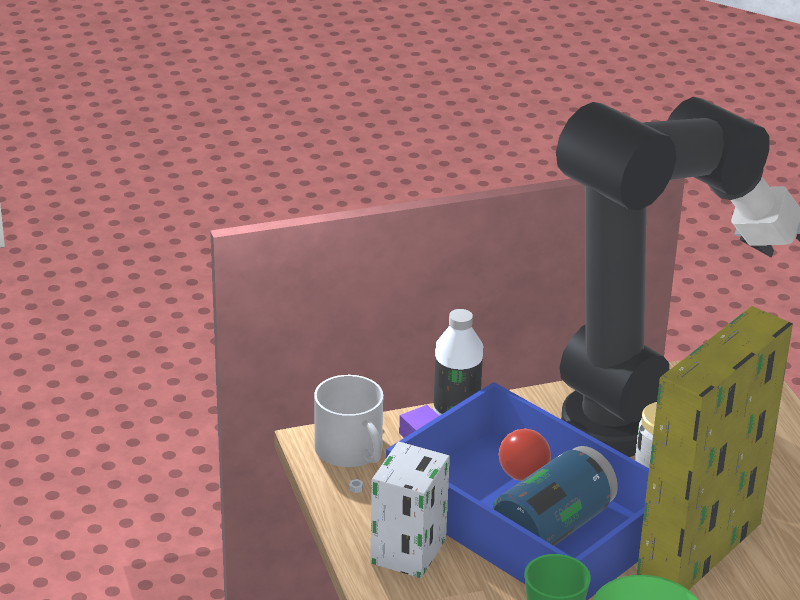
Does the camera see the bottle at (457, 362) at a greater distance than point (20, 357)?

no

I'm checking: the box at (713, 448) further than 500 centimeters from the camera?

no

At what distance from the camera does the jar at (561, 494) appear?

Roughly 230 centimeters.

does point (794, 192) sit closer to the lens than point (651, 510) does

no

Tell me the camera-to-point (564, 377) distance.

Point (564, 377) sits about 250 centimeters away.

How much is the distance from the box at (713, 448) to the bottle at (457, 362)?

Around 42 centimeters.

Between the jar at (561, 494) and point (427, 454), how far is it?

Straight line: 17 centimeters.

